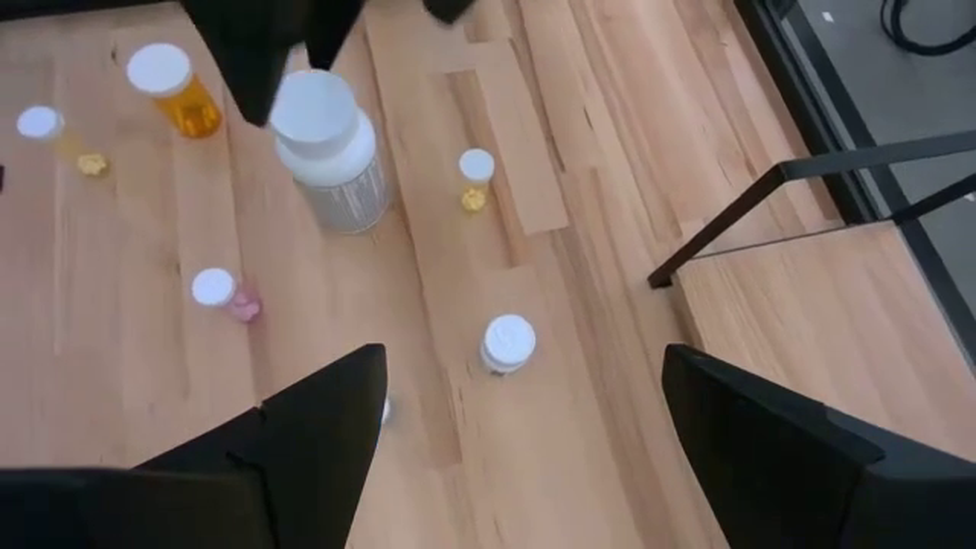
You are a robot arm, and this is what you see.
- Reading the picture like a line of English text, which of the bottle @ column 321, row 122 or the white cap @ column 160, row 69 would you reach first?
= the white cap
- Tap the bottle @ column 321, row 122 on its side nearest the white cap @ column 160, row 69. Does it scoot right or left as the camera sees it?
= right
